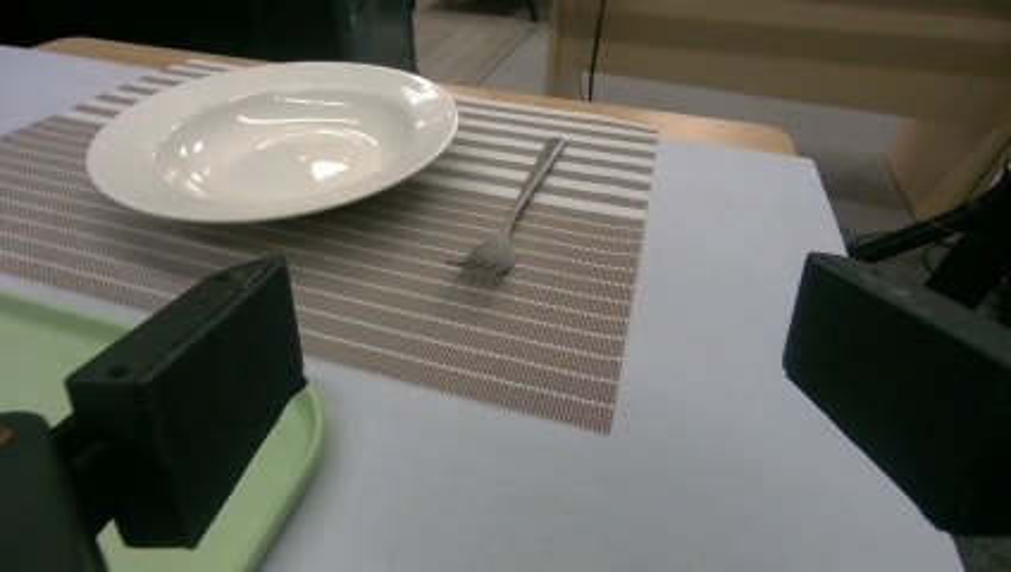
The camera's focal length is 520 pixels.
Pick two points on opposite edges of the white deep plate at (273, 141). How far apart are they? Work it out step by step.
Physical size ≈ 20.4 cm
Opposite edges: (89, 168), (455, 116)
Apparent size = sqrt((455 - 89)^2 + (168 - 116)^2) = 370 px
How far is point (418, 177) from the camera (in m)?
0.34
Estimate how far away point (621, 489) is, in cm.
18.5
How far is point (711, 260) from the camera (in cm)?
28.5
